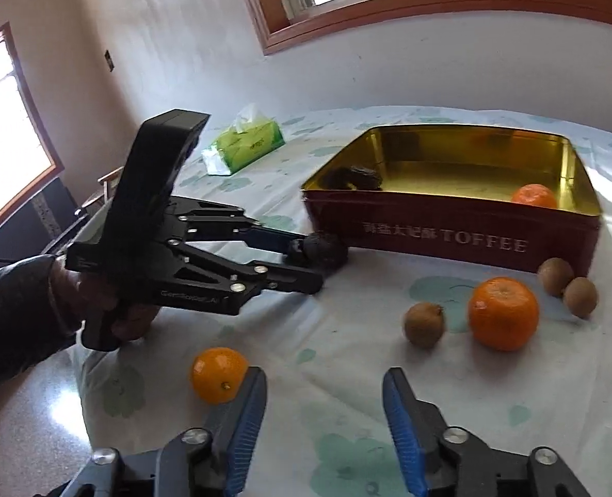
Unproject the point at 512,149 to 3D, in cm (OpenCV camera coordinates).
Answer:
(22.1, -11.8, 28.4)

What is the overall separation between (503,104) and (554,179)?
418 millimetres

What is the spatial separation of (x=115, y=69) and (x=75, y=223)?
1291 mm

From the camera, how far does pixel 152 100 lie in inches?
70.57

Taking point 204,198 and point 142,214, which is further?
point 204,198

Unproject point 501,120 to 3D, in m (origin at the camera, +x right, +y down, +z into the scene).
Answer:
(0.323, -0.232, 0.435)

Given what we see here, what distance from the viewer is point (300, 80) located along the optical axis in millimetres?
935

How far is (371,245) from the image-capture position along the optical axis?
0.250 m

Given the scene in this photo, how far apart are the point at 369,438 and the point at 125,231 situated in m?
0.175

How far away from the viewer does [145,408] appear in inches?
7.27

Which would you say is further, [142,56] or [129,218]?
[142,56]

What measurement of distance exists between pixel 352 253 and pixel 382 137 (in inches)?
7.41

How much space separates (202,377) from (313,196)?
16.0 cm

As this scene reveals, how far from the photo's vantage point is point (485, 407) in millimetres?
122

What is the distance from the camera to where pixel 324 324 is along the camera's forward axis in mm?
201

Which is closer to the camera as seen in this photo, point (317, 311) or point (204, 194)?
point (317, 311)

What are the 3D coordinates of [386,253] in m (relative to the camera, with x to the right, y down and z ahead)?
(0.062, 0.003, 0.241)

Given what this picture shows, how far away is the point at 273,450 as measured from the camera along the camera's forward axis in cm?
13.9

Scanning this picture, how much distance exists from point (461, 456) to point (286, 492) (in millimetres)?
102

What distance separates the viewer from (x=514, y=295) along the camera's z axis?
5.34 inches

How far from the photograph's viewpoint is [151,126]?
141 millimetres

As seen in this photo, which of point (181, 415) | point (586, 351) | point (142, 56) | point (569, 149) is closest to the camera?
point (586, 351)

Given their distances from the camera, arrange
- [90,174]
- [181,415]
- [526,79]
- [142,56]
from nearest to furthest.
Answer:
1. [181,415]
2. [526,79]
3. [142,56]
4. [90,174]
